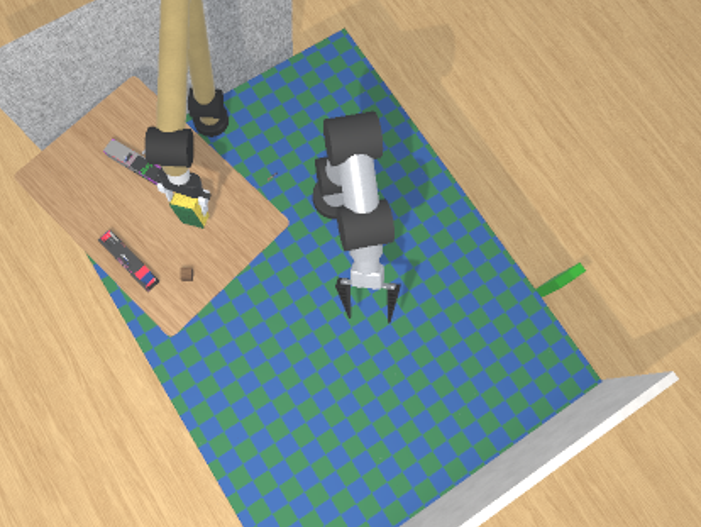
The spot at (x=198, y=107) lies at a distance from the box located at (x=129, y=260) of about forty-three centimetres.
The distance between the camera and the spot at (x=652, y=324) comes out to two hundred forty centimetres.
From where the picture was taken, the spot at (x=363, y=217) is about one hundred twenty centimetres away.
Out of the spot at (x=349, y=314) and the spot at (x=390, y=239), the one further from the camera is the spot at (x=349, y=314).
